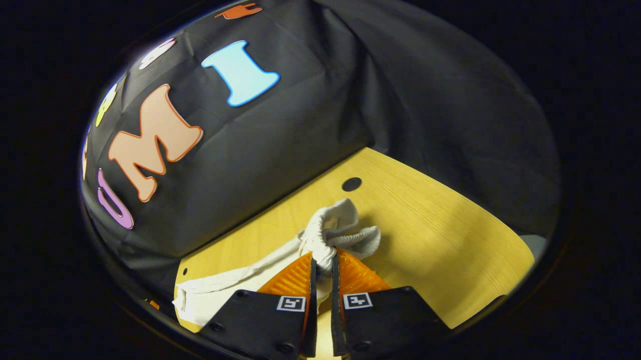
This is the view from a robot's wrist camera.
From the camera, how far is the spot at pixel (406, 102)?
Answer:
0.491 m.
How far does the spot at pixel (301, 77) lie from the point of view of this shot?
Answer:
0.373 m.
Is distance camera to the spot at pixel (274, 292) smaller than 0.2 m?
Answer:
Yes.
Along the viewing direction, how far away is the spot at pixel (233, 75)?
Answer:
0.303 m.
